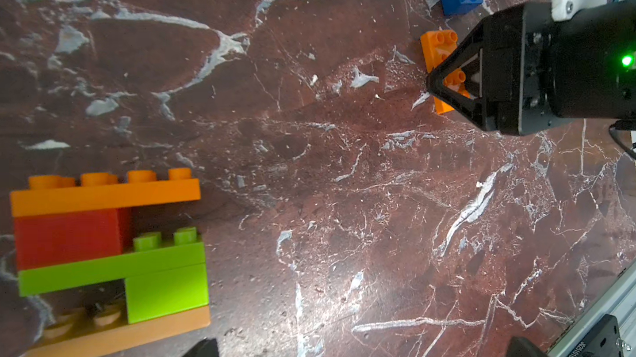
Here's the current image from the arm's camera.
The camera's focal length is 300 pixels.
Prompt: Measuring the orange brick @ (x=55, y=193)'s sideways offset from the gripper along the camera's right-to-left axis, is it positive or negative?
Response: positive

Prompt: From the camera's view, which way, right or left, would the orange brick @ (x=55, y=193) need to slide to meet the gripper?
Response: right

